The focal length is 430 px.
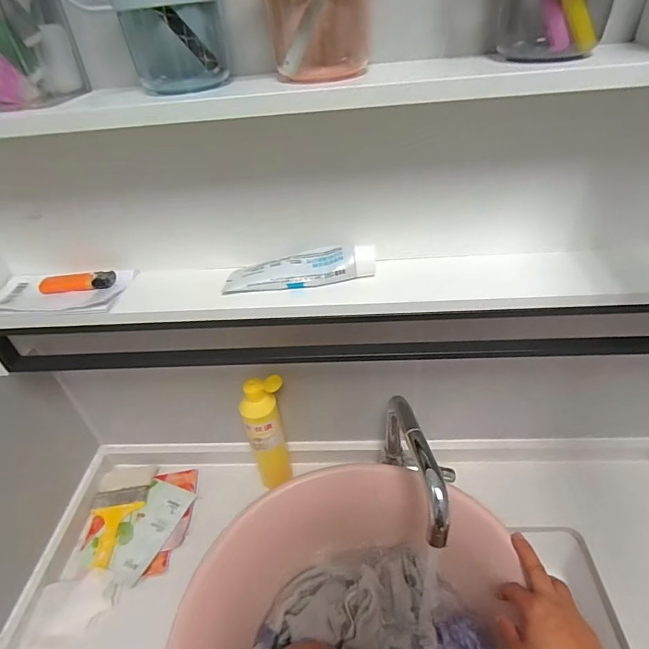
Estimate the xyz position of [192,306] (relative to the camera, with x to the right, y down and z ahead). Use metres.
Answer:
(-0.145, -0.020, 0.468)

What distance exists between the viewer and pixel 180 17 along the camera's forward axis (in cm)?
34.1

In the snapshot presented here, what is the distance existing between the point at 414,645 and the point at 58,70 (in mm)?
733

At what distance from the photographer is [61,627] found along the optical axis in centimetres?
56.4

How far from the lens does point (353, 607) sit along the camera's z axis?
57.2 centimetres

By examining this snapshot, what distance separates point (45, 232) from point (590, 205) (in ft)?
2.147

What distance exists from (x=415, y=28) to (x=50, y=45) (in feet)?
1.025

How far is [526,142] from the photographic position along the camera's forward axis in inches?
18.29

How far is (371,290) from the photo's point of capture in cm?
47.4

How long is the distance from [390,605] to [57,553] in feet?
1.648

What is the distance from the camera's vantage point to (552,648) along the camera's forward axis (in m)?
0.399

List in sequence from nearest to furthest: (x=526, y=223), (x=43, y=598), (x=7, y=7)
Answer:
(x=7, y=7), (x=526, y=223), (x=43, y=598)

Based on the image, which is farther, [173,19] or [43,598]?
[43,598]

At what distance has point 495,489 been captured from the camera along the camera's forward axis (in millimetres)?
687

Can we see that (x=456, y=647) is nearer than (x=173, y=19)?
No

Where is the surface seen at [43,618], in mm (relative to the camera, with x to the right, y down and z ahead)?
(-389, 407, 590)

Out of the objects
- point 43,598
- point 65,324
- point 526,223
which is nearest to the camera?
point 65,324

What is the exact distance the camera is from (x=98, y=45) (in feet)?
1.301

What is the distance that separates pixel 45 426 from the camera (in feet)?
2.183

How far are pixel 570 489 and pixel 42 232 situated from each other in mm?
874

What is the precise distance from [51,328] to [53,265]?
0.500 ft

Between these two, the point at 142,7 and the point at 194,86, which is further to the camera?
the point at 194,86

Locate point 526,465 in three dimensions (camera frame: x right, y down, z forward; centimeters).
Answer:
(33.4, 23.4, 70.6)
